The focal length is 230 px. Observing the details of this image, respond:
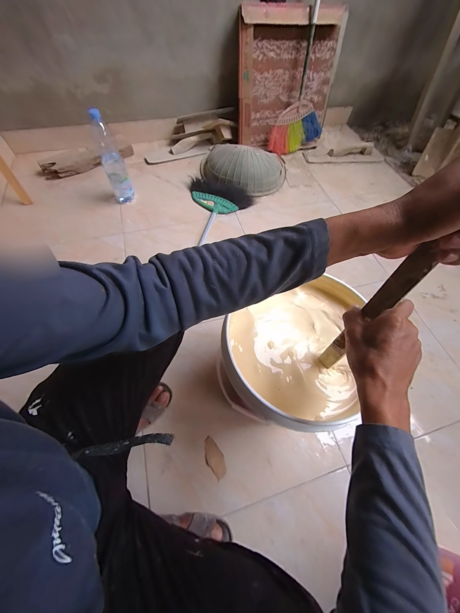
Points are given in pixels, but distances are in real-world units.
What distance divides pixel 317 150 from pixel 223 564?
172.7cm

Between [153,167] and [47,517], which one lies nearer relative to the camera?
[47,517]

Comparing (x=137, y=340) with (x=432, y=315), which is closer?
(x=137, y=340)

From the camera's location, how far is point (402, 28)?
4.313 ft

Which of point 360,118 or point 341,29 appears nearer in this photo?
point 341,29

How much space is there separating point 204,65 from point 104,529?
1.787 m

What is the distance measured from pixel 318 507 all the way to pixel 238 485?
19.2 centimetres

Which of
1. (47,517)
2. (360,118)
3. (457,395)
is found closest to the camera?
(47,517)

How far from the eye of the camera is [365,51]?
4.246ft

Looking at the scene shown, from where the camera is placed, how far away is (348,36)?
46.70 inches

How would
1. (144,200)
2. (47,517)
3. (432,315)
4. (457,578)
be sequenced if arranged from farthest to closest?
(144,200) → (432,315) → (457,578) → (47,517)

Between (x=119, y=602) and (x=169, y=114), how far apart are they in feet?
6.033

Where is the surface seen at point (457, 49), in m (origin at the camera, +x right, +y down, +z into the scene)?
(1.208, -1.366, 1.223)

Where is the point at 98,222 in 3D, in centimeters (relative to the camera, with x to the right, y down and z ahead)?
(-58.9, -37.8, 103.0)

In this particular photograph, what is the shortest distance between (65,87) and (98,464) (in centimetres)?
145.3

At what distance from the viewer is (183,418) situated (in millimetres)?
624

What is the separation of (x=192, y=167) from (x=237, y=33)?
59.7 centimetres

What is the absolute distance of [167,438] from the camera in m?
0.486

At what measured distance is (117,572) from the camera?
0.967 ft

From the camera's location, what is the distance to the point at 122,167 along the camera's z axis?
92.4 centimetres

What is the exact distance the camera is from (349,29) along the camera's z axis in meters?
1.160

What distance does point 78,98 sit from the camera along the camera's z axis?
3.384ft

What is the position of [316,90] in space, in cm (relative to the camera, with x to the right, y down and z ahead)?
(46.3, -116.2, 123.4)
